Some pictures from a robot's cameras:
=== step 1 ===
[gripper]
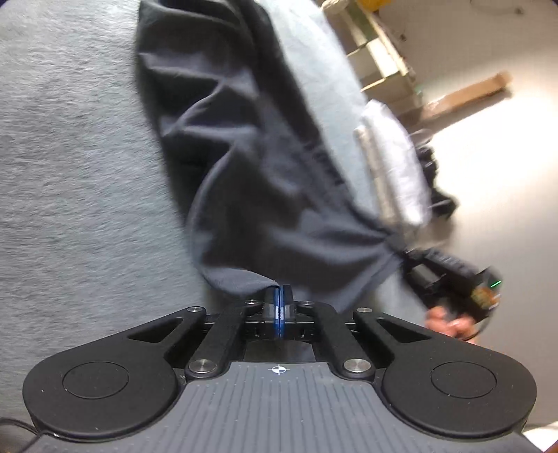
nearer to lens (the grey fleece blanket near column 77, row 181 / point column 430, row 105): the grey fleece blanket near column 77, row 181
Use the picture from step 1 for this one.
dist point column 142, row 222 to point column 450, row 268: 0.329 metres
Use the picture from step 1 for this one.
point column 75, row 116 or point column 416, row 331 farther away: point column 75, row 116
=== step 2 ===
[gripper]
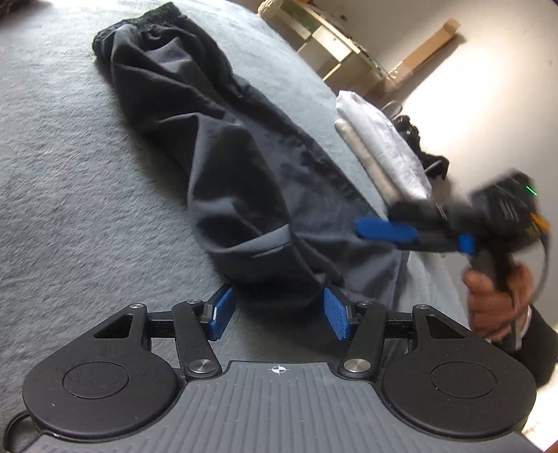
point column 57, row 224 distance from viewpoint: 0.115 metres
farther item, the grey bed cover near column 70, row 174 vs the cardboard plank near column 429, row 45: the cardboard plank
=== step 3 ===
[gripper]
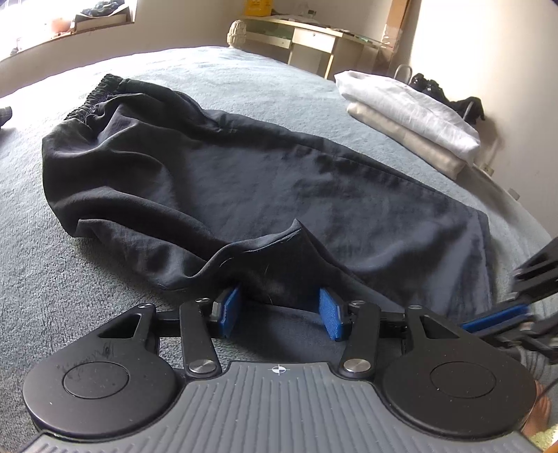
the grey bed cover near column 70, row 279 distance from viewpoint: 0.129 metres
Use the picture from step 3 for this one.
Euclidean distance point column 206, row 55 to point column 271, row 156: 0.657 metres
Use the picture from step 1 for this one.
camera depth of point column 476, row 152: 1.113 metres
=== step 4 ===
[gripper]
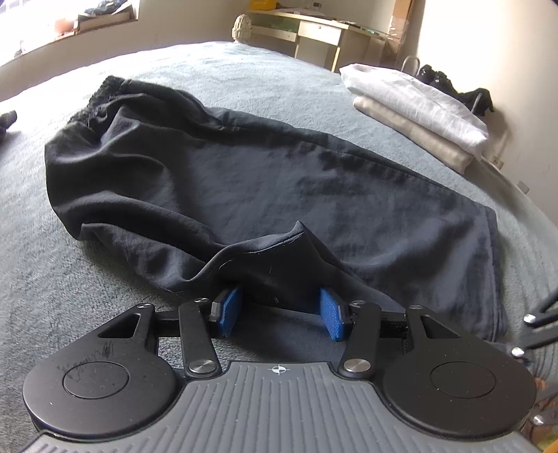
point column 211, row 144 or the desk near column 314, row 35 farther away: the desk near column 314, row 35
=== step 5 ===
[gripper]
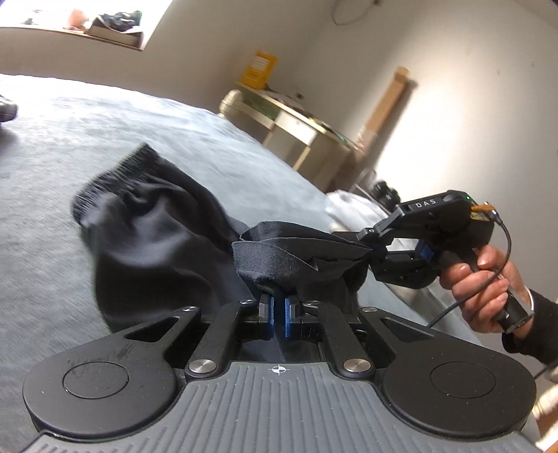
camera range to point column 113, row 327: 0.144 metres
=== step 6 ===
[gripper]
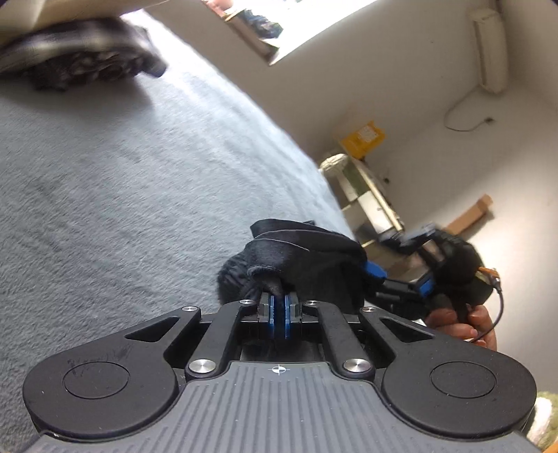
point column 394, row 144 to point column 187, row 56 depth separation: 1.275 metres
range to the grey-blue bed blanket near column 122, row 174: 0.190 metres
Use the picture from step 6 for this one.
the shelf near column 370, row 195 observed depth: 1.415 metres
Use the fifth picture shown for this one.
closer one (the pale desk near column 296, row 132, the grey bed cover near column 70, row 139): the grey bed cover
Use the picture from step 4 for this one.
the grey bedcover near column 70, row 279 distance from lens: 0.136 metres
